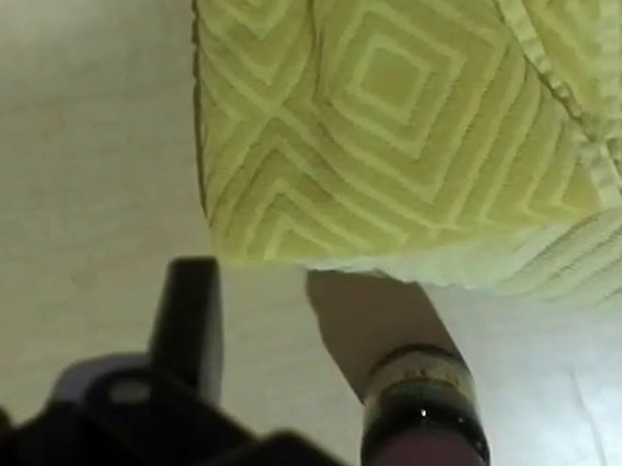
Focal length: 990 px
Find the bottle. Give the pixel, then the depth in meters.
[428, 435], 0.345 meters
is the towel near [399, 52] closer than 0.14 meters to the camera
(Y/N)
N
In this image, is pixel [140, 76] over 0.2 meters away from the camera? (Y/N)
Y
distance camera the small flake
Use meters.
no small flake in view
